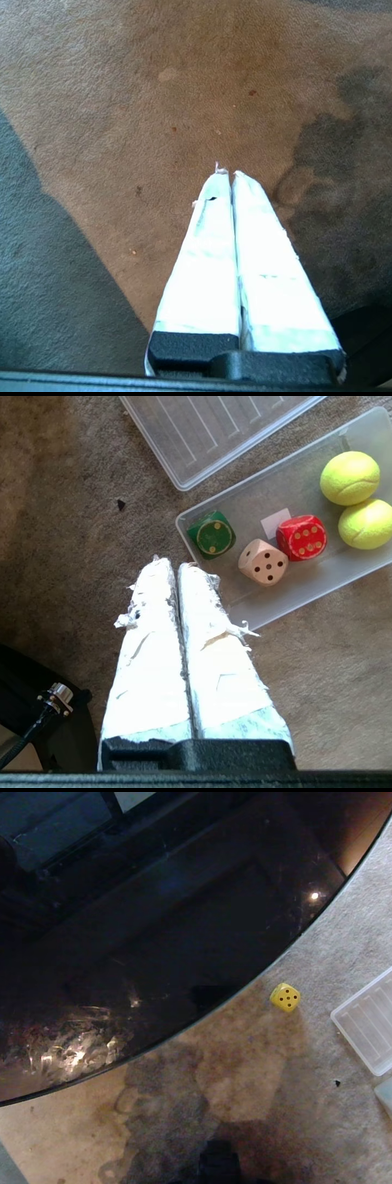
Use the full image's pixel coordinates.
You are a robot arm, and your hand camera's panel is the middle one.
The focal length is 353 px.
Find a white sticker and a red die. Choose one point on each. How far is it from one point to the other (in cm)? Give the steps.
White sticker: pixel (275, 523), depth ~ 49.1 cm
Red die: pixel (301, 537), depth ~ 44.8 cm
Gap across the image ~ 3.3 cm
Depth gap = 49.1 - 44.8 = 4.3 cm
Straight-line distance = sqrt(gap across the image**2 + depth gap**2) = sqrt(3.3**2 + 4.3**2) = 5.4 cm
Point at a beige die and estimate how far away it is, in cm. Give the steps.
Pixel: (263, 562)
Edge pixels: (253, 579), (273, 546)
Size in pixels = sqrt((273 - 253)**2 + (579 - 546)**2) = 39 px
Actual size ~ 4.9 cm
Distance = focal length * actual size / size in pixels = 353 * 4.9 / 39 = 44.4 cm
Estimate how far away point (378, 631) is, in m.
0.544
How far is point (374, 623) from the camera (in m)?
0.540
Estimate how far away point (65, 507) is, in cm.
49.5
